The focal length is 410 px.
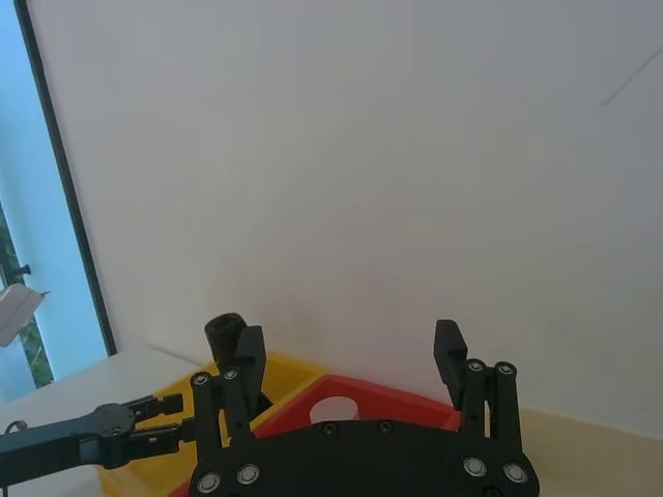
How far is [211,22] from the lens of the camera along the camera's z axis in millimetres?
518

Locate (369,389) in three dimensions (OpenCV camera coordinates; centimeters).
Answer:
(4.1, 16.3, 46.6)

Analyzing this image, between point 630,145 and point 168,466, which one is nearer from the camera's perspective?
point 630,145

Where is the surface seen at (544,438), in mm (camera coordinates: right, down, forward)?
(196, 176, 373)

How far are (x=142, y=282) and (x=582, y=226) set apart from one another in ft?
2.473

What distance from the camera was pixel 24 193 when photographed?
1336 millimetres

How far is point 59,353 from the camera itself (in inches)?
56.40

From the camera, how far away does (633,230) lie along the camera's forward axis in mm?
304

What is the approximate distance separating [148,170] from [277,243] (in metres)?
0.309

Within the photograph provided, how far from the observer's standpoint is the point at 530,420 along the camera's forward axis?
378 mm

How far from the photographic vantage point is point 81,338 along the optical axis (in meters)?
1.197

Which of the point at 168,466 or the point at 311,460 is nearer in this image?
the point at 311,460

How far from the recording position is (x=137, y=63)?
2.086ft

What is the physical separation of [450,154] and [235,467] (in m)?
0.335

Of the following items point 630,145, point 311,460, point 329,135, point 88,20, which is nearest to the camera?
point 311,460

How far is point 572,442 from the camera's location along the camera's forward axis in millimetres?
359

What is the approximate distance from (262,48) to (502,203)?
12.95 inches

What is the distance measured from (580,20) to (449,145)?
0.131 meters

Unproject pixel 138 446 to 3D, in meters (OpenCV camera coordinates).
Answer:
(-0.154, 0.158, 0.320)

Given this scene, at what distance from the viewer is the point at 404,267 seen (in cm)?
43.4

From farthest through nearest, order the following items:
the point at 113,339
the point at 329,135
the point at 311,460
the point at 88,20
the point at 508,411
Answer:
1. the point at 113,339
2. the point at 88,20
3. the point at 329,135
4. the point at 508,411
5. the point at 311,460

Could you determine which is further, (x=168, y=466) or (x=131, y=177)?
(x=131, y=177)

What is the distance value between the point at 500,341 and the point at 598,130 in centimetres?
20.1
